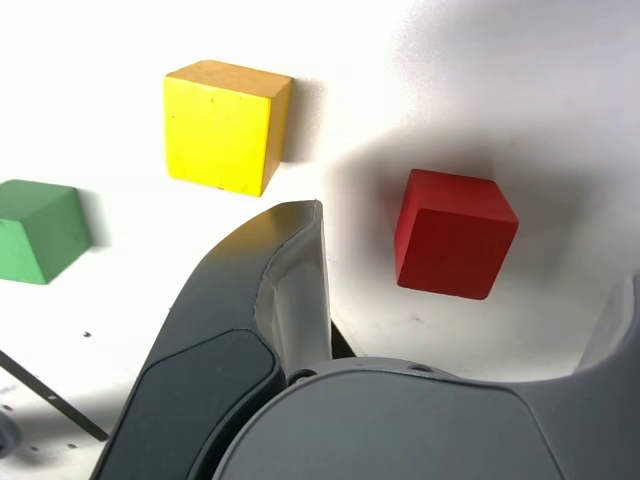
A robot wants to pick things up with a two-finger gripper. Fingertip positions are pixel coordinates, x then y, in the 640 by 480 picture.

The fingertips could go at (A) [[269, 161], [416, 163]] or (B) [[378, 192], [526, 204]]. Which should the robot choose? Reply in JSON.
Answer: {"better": "B", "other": "finger_hits_object"}

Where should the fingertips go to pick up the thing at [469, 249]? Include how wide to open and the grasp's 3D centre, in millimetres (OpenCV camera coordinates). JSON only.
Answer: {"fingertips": [[358, 218], [532, 223]], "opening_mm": 81, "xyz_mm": [60, -9, 186]}

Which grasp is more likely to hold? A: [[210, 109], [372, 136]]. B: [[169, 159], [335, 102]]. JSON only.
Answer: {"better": "B", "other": "finger_hits_object"}

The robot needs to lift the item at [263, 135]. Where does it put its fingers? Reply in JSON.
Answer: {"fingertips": [[160, 103], [319, 130]]}

